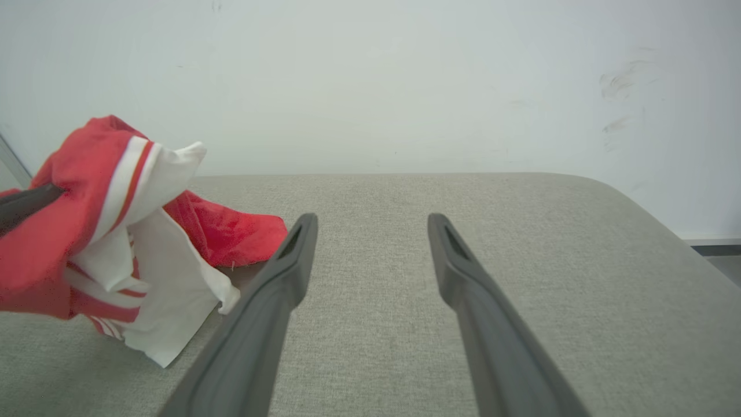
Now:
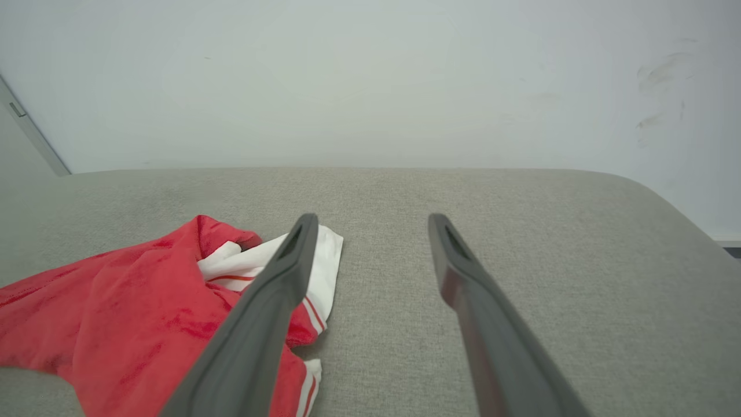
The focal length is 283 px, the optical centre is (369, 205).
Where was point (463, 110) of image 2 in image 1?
[437, 118]
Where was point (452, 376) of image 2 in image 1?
[422, 374]
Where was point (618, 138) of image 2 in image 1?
[585, 143]
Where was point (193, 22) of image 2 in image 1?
[166, 31]
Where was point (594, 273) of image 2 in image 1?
[562, 268]
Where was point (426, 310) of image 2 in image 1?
[398, 309]
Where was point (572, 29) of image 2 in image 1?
[537, 39]
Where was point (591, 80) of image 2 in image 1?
[557, 87]
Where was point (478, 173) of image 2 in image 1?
[452, 177]
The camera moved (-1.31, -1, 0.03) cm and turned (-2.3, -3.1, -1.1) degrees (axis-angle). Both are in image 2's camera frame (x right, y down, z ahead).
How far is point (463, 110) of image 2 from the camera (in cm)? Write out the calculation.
Match in image 1: (437, 118)
Lens distortion: small
Without the rotation = (437, 118) rotated by (2.3, 3.1, 1.1) degrees = (456, 106)
Shift in x = 456 - 463 = -7 px, too small to triangulate
Estimated depth ≈ 54.0 cm
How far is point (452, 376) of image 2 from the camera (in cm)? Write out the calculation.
Match in image 1: (422, 374)
Lens distortion: small
Without the rotation = (422, 374) rotated by (2.3, 3.1, 1.1) degrees = (433, 362)
Shift in x = 433 - 452 = -19 px
Pixels from centre = 433 - 369 = 64 px
Depth = (focal length * move right - pixels from centre * move ahead) / shift = (283 * (-1.31) - 64 * 0.03) / (-19) = (-370.73 - 1.92) / (-19) = -372.65 / (-19) = 19.6 cm
